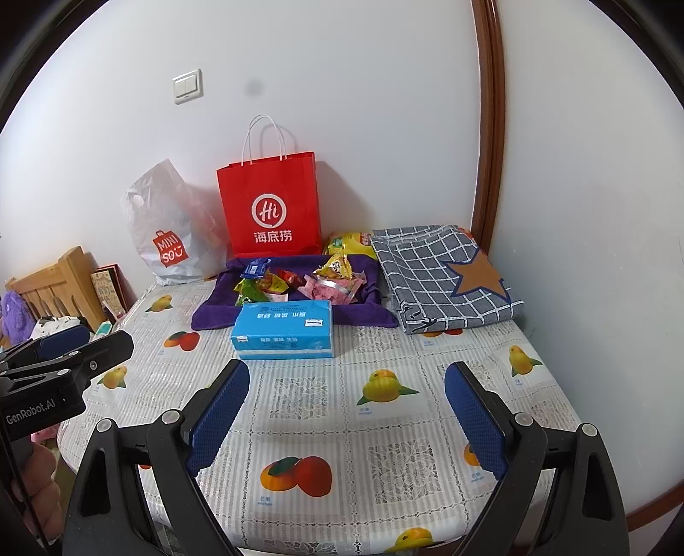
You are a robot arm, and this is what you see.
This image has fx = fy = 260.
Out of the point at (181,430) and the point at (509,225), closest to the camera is the point at (181,430).
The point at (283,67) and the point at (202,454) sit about 719 mm from each other.
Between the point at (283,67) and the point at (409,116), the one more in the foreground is the point at (283,67).
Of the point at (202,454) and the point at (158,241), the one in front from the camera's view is the point at (202,454).
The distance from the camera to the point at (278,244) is 615 mm.
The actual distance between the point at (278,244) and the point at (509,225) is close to 603 mm.
